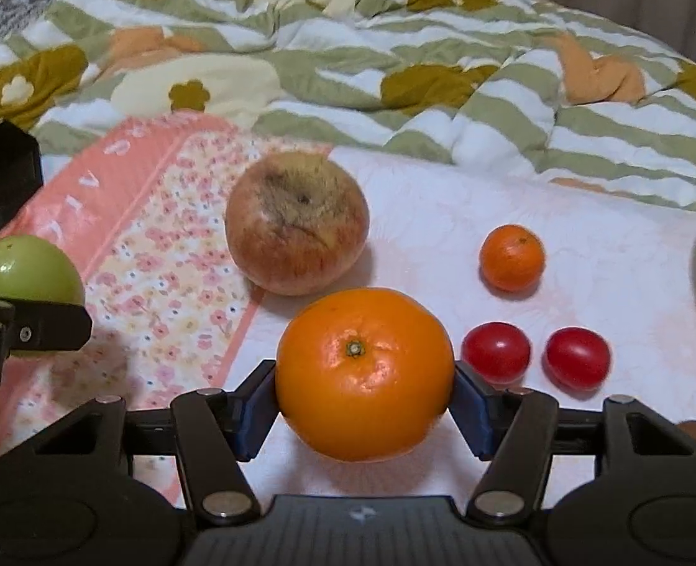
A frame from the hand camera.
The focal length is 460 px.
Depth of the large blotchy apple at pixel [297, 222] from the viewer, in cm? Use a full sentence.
From the viewpoint of this photo, the large blotchy apple at pixel [297, 222] is 20 centimetres away.
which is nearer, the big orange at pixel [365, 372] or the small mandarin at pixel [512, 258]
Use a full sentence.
The big orange at pixel [365, 372] and the small mandarin at pixel [512, 258] differ in depth, and the closer of them is the big orange.
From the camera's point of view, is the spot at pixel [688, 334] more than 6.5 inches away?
yes
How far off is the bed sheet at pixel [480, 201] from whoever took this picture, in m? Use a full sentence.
From the viewpoint of this photo, the bed sheet at pixel [480, 201] is 0.29 metres away.
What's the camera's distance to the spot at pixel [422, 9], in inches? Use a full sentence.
Looking through the camera, the spot at pixel [422, 9] is about 36 inches away.
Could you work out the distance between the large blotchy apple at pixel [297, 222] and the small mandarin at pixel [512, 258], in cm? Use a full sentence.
The large blotchy apple at pixel [297, 222] and the small mandarin at pixel [512, 258] sit about 11 centimetres from each other.
